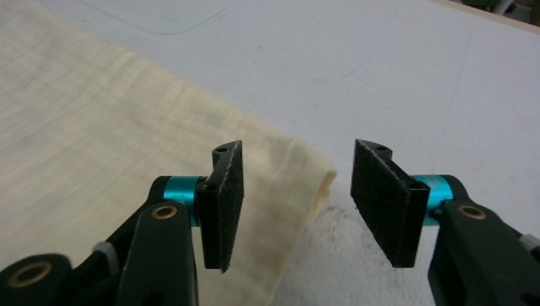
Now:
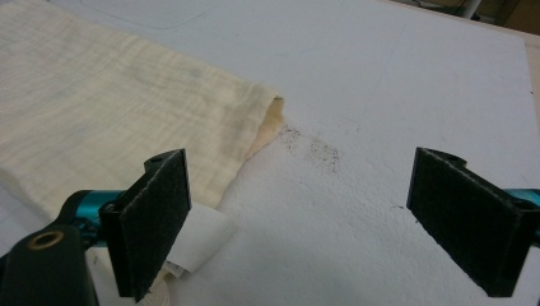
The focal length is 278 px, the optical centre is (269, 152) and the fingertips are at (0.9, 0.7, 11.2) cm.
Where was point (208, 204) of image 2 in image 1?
out of view
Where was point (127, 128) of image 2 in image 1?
[119, 204]
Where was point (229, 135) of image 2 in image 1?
[264, 227]
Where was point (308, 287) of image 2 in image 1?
out of view
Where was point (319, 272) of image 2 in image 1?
out of view
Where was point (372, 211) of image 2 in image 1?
out of view
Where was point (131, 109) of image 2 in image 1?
[125, 170]
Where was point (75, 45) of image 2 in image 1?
[55, 63]
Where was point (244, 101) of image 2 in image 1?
[282, 172]
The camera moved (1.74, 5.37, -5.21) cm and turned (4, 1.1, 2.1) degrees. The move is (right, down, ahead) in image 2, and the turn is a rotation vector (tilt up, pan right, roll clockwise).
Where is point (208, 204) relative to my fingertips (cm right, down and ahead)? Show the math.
Match in image 1: out of view, so can't triangulate
Depth ≈ 15.0 cm
Right of the camera = (x − centre x) × depth ÷ focal length = (208 − 269) × 15.0 ÷ 278 = -3.3 cm
Down from the camera = (y − centre y) × depth ÷ focal length = (204 − 152) × 15.0 ÷ 278 = 2.8 cm
Offset = (right, down, depth) − fingertips = (-3.3, 2.8, 15.0) − (0.9, 0.7, 11.2) = (-4.2, 2.1, 3.8) cm
Would the fingertips close on that exact spot? no
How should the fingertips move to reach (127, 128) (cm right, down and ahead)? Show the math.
Match in image 1: (119, 204)
Lens distortion: small
Corrected for the turn = (119, 204) rotated by (-4, -1.1, -2.1) degrees = (112, 231)
Disparity in y = 231 − 128 = 103 px
Pixels from centre = 231 − 152 = 79 px
Depth = (focal length × move down − pixels from centre × move ahead) ÷ disparity = (278 × 5.37 − 79 × (-5.21)) ÷ 103 = (1492.86 − (-411.59)) ÷ 103 = 1904.45 ÷ 103 = 18.5 cm
Right of the camera = (x − centre x) × depth ÷ focal length = (127 − 269) × 18.5 ÷ 278 = -9.4 cm
Down from the camera = (y − centre y) × depth ÷ focal length = (128 − 152) × 18.5 ÷ 278 = -1.6 cm
Offset = (right, down, depth) − fingertips = (-9.4, -1.6, 18.5) − (0.9, 0.7, 11.2) = (-10.3, -2.3, 7.3) cm
Would the fingertips close on that exact spot? no
